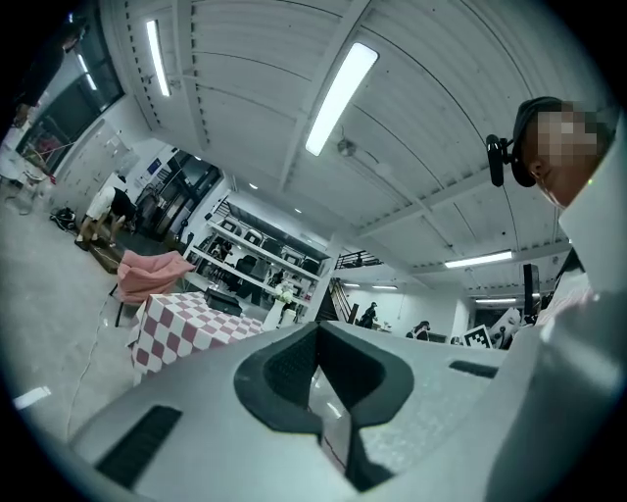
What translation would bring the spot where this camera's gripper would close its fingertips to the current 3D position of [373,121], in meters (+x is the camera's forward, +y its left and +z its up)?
(1.119, -0.613, 1.464)

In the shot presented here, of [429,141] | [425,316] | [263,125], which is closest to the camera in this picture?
[429,141]

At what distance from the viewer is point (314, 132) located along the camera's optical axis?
4.239 ft

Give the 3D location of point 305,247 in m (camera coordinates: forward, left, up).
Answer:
(2.487, 0.185, 0.070)

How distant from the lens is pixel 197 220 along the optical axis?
618.6cm

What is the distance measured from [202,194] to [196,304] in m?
8.239

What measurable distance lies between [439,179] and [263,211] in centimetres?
788.1

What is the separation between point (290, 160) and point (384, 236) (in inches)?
96.49

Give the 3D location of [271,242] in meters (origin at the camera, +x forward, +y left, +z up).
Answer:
(2.202, 0.675, 0.138)

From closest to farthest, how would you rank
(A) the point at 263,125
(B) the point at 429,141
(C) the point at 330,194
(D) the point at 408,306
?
(B) the point at 429,141 → (A) the point at 263,125 → (C) the point at 330,194 → (D) the point at 408,306

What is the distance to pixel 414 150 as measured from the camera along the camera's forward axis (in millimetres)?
1314

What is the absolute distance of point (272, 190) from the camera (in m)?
2.800

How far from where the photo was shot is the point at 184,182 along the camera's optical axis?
447.3 centimetres

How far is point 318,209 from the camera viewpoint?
306.1cm

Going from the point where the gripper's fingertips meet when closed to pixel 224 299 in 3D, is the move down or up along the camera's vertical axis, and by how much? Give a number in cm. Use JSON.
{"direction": "down", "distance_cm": 30.0}

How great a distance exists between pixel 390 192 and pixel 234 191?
26.939 ft

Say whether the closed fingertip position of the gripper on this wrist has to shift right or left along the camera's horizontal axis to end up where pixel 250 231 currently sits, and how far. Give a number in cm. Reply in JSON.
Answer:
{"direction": "left", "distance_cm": 101.3}

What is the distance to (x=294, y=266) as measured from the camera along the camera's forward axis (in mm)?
2136

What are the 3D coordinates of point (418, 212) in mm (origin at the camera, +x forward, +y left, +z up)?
(1880, -1503, 579)

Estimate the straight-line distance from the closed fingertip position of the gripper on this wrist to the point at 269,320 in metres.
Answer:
1.008

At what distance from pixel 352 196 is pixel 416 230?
4.575 feet

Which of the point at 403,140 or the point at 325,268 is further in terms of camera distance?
the point at 325,268

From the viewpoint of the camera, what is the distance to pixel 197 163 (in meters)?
4.693

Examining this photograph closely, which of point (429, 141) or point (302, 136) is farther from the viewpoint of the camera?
point (302, 136)

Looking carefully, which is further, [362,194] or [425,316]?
[425,316]

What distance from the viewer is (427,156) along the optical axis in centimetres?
129.1

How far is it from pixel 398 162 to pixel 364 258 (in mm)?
4560
